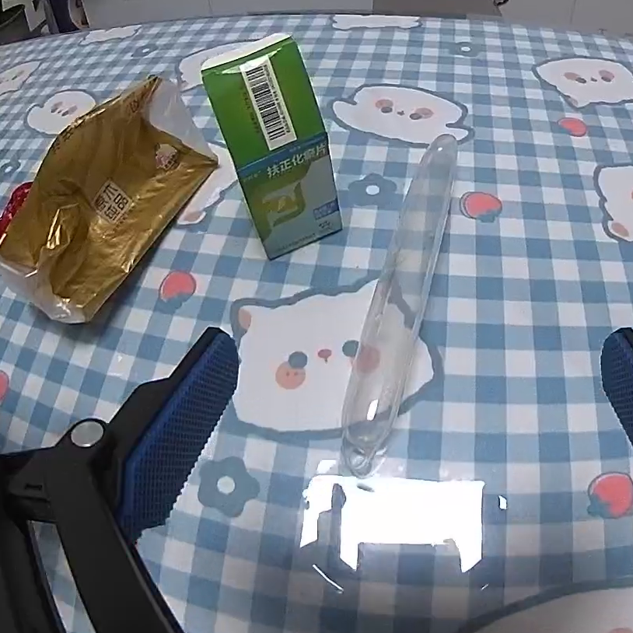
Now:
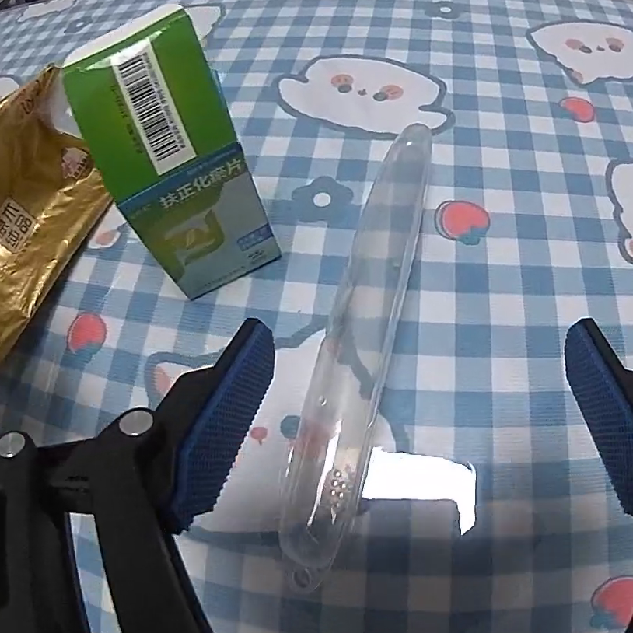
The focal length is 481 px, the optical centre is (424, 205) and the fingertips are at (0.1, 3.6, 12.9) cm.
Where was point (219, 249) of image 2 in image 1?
[300, 215]
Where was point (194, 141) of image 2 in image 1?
[295, 128]
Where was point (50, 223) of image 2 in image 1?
[144, 203]
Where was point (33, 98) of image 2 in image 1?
[138, 100]
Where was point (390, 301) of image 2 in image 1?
[427, 260]
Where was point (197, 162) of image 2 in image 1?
[297, 144]
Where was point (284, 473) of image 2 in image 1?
[345, 383]
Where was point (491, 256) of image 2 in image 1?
[502, 230]
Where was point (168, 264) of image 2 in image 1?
[260, 225]
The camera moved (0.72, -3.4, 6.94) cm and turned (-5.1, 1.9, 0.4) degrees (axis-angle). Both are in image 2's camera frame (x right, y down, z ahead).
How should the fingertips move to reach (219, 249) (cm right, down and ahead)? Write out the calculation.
In image 1: (300, 215)
Lens distortion: large, but it mostly cancels out here
With the camera's turn undone = (300, 215) rotated by (5.1, -1.9, -0.4) degrees = (282, 173)
Disparity in y = 173 − 249 = -76 px
Pixels from centre = 173 − 205 = -32 px
Depth = (focal length × move down − pixels from centre × move ahead) ÷ disparity = (481 × (-3.4) − (-32) × 6.94) ÷ (-76) = (-1635.4 − (-222.08)) ÷ (-76) = -1413.32 ÷ (-76) = 18.6 cm
Right of the camera ≈ -8.6 cm
Down from the camera ≈ 1.8 cm
Offset = (right, down, depth) − fingertips = (-8.6, 1.8, 18.6) − (0.1, 3.6, 12.9) = (-8.7, -1.8, 5.7) cm
Between the fingers? no
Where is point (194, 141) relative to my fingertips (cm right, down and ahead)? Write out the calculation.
In image 1: (295, 128)
Lens distortion: too large to triangulate
Depth by eye ≈ 14.1 cm
Right of the camera ≈ -7.4 cm
Down from the camera ≈ -2.0 cm
Offset = (right, down, depth) − fingertips = (-7.4, -2.0, 14.1) − (0.1, 3.6, 12.9) = (-7.5, -5.6, 1.2) cm
Between the fingers? no
